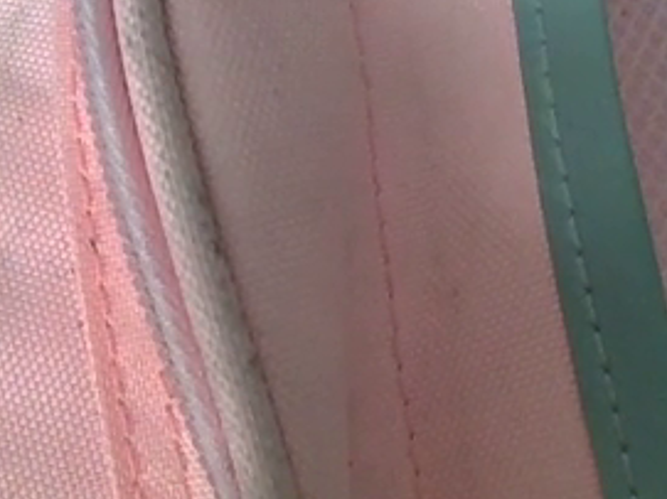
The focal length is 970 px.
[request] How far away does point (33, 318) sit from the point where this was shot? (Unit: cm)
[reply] about 10.9 centimetres
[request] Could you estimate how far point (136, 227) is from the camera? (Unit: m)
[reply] about 0.081 metres
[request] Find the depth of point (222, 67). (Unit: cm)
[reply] about 8.8 centimetres
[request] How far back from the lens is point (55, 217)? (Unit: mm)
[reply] about 111 millimetres
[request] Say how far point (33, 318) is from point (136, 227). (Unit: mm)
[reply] about 34 millimetres
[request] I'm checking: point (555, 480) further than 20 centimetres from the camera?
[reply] no
